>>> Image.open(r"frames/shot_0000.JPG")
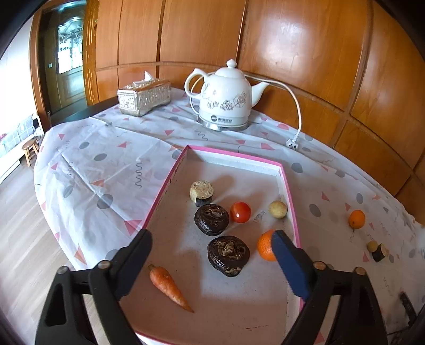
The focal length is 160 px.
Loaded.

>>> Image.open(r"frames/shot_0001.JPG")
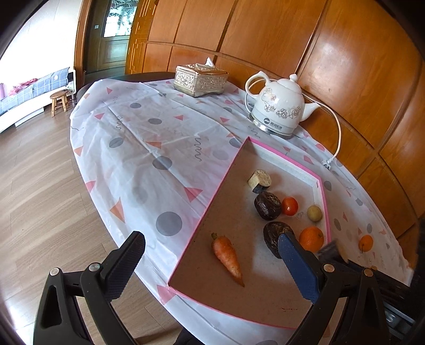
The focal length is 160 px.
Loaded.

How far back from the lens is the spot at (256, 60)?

roughly 18.9 inches

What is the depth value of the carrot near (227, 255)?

roughly 6.0 inches

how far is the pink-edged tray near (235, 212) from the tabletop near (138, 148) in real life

roughly 7.1 inches

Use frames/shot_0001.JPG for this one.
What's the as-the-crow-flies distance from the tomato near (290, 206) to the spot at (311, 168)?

roughly 7.4 inches

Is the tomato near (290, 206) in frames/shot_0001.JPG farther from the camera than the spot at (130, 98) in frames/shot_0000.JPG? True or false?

false

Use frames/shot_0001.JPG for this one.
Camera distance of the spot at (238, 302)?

roughly 5.3 inches

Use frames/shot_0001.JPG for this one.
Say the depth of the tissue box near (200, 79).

roughly 17.2 inches

